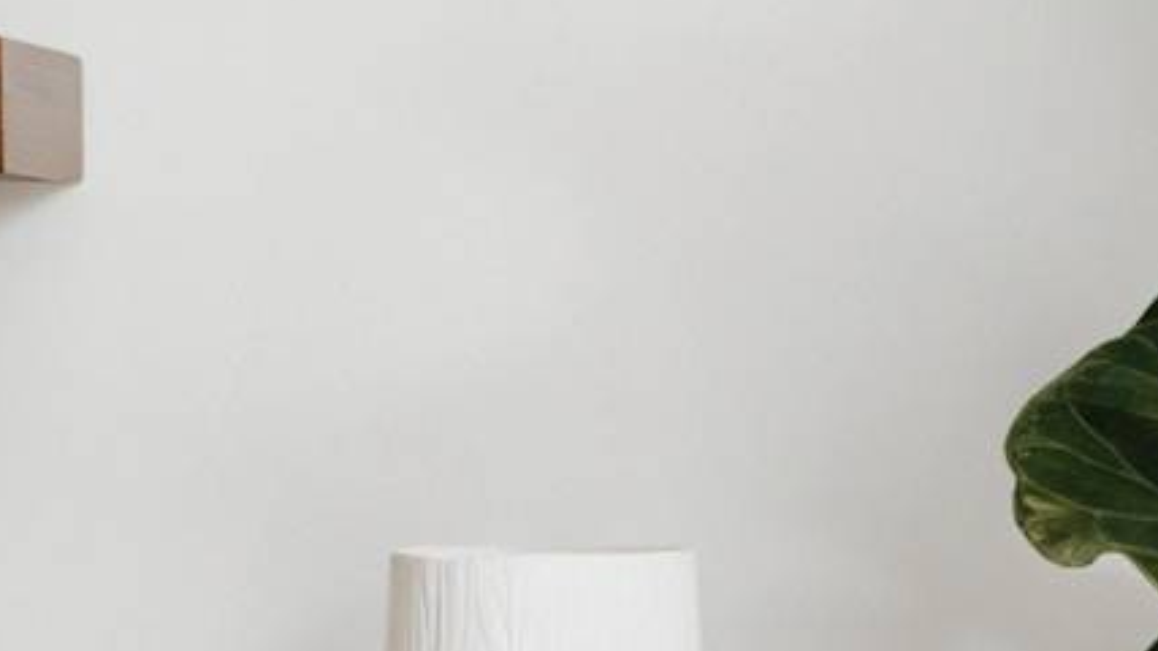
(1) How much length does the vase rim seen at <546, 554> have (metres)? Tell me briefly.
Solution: Roughly 0.08 m.
